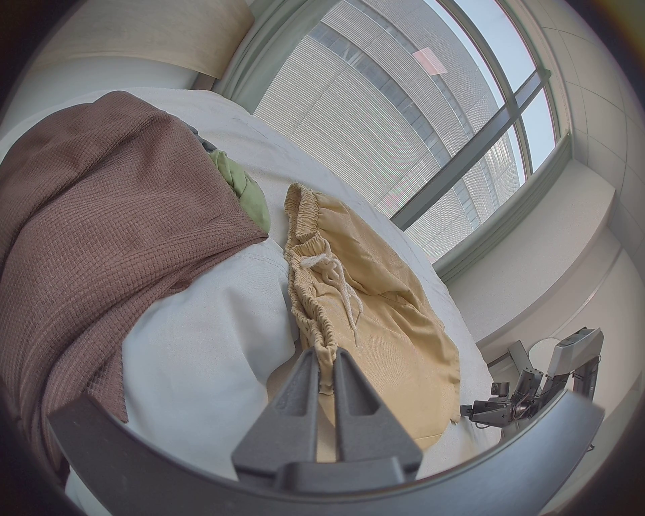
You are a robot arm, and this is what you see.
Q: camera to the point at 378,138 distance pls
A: I'd estimate 96.9 cm.
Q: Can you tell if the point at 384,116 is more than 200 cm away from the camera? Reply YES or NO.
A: NO
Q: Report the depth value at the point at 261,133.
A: Approximately 55.3 cm.
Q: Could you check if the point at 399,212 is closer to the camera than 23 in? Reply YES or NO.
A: NO
